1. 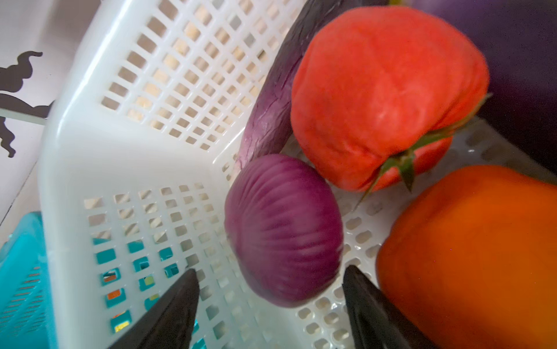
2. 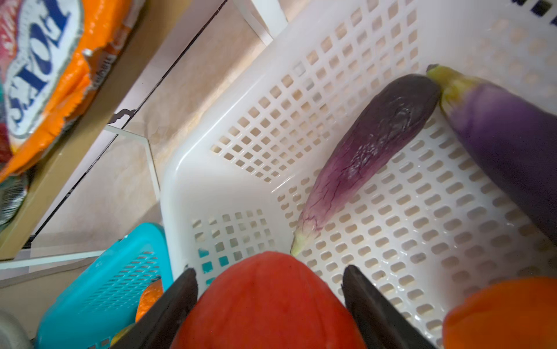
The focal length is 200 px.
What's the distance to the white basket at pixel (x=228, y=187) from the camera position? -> 180mm.
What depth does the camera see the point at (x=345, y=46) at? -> 127mm.
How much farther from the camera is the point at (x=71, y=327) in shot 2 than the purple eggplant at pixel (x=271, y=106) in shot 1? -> 114mm.
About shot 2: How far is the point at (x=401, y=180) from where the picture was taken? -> 162mm.
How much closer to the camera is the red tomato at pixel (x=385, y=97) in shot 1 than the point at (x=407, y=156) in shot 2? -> 101mm.
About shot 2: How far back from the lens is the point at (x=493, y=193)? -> 134mm.
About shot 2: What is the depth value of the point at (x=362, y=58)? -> 137mm.
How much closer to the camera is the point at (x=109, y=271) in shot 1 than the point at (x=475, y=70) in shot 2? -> 33mm.
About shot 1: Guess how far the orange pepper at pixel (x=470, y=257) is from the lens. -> 62mm.
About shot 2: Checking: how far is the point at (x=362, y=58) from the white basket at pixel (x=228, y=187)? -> 142mm.
